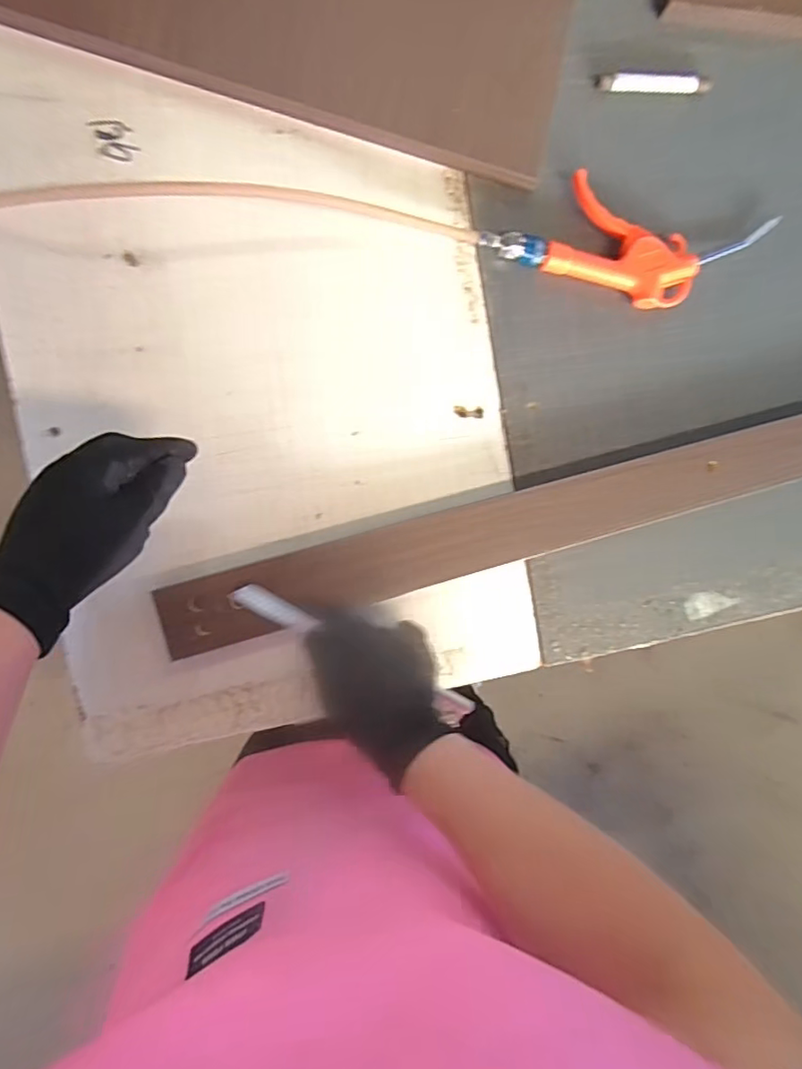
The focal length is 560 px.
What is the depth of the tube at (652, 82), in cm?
51.0
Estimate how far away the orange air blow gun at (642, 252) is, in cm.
50.3
